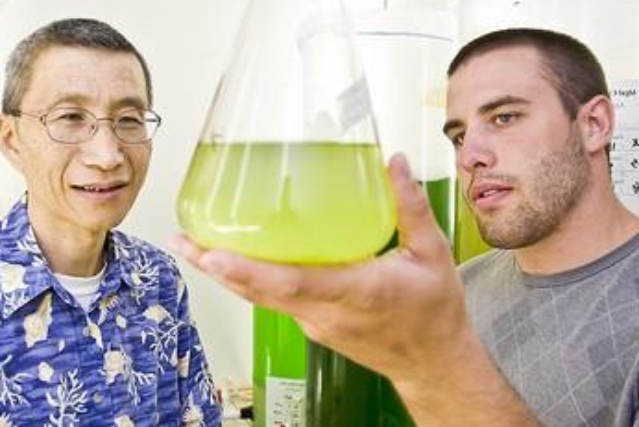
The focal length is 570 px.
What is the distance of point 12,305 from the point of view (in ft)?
2.46

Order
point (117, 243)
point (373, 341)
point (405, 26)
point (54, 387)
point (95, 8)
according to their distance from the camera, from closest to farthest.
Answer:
1. point (373, 341)
2. point (54, 387)
3. point (117, 243)
4. point (405, 26)
5. point (95, 8)

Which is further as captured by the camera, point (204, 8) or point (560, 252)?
point (204, 8)

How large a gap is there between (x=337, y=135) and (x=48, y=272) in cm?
56

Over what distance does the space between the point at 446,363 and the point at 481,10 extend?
2.55 feet

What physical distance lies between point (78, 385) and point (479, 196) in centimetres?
62

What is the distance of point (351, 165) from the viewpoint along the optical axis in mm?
422

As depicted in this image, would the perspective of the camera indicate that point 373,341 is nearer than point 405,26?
Yes

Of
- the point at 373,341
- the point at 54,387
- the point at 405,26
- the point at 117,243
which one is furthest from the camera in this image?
the point at 405,26

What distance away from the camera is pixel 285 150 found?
16.4 inches

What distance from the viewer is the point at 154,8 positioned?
7.73 ft

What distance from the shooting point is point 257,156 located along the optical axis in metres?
0.42

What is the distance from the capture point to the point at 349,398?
1170mm

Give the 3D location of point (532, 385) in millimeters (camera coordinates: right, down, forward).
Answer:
(258, 212, 756)

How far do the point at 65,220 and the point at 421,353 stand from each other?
0.63m

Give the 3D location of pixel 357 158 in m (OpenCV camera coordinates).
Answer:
(0.03, -0.04, 0.43)

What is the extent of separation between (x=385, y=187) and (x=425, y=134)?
0.80m

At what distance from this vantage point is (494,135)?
82cm

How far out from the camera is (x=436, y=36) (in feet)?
4.12

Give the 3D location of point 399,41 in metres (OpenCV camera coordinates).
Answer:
(0.16, -0.36, 1.24)

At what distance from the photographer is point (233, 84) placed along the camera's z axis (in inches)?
20.0

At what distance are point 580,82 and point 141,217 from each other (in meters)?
1.90

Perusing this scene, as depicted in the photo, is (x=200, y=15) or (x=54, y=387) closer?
(x=54, y=387)
